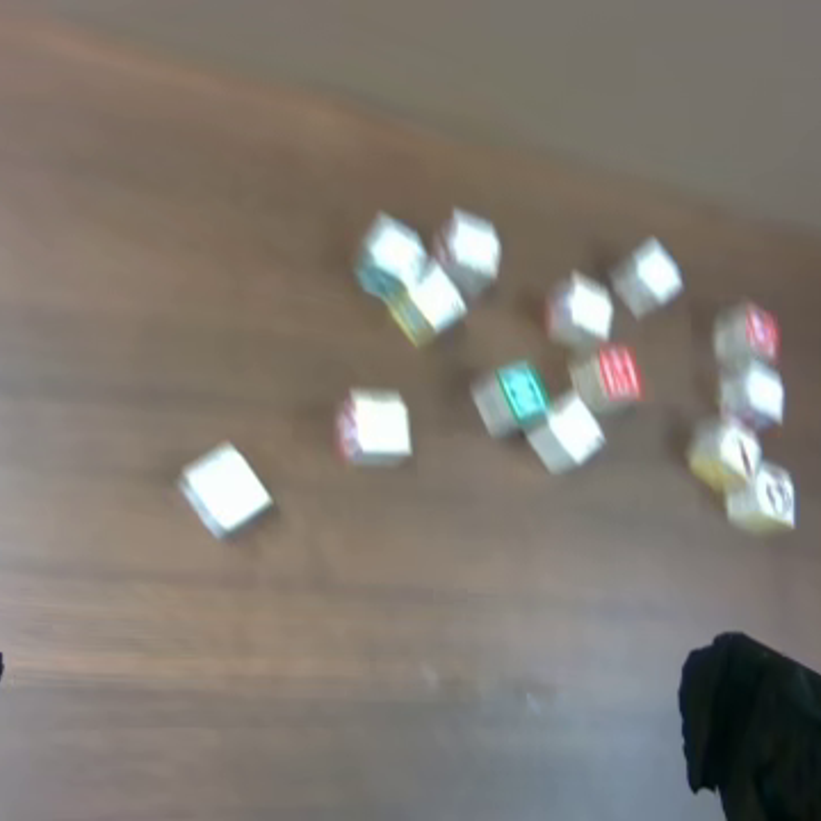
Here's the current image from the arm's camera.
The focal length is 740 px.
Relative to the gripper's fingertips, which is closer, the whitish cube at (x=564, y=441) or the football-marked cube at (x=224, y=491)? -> football-marked cube
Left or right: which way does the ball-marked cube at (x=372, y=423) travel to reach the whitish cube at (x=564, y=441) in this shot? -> right
